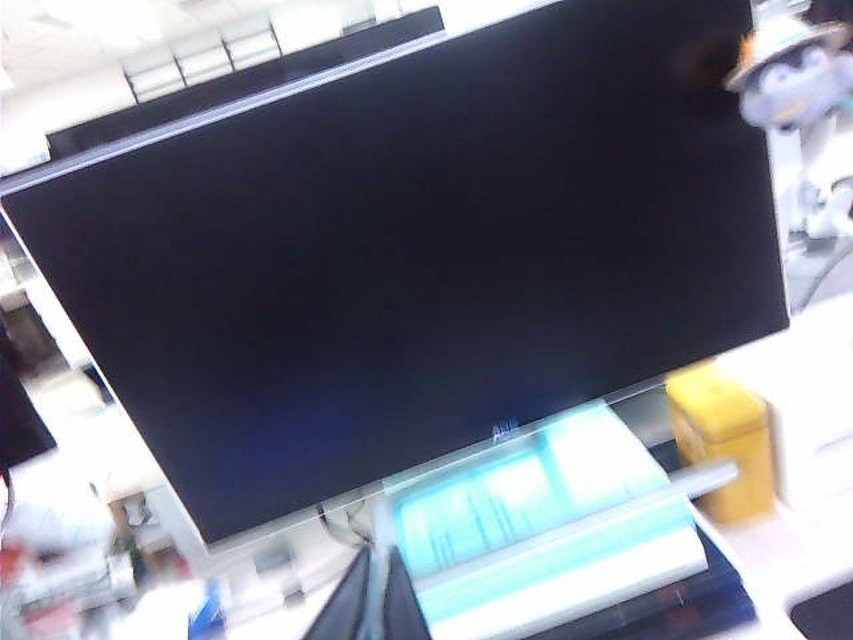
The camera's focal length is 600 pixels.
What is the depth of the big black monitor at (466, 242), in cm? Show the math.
Actual size ≈ 51.7 cm
Edge pixels: (102, 371), (765, 138)
Size in the image = √((765 − 102)² + (371 − 138)²) = 703 px
Depth = focal length × actual size / size in the image = 600 × 51.7 / 703 = 44.1 cm
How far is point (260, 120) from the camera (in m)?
0.389
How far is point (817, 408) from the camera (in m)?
0.542
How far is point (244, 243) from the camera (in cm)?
41.6
